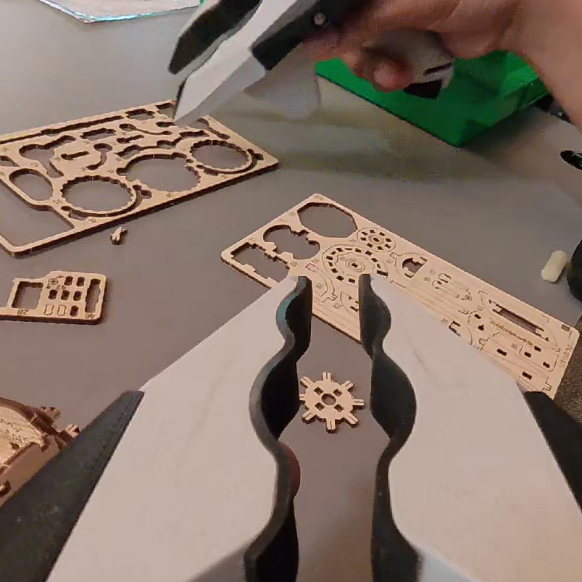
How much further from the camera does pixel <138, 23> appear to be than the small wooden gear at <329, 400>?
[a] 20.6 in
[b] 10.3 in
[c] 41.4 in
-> b
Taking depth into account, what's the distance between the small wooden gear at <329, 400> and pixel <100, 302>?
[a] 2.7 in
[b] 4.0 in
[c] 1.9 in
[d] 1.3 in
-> b
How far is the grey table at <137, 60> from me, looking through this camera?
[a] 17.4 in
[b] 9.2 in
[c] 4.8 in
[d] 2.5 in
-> a
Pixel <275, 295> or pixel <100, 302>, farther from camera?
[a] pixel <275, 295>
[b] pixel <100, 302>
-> b
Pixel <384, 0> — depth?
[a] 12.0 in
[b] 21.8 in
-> a
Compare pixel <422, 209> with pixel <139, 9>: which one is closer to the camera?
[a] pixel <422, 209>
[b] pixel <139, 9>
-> a
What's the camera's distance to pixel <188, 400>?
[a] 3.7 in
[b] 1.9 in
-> a
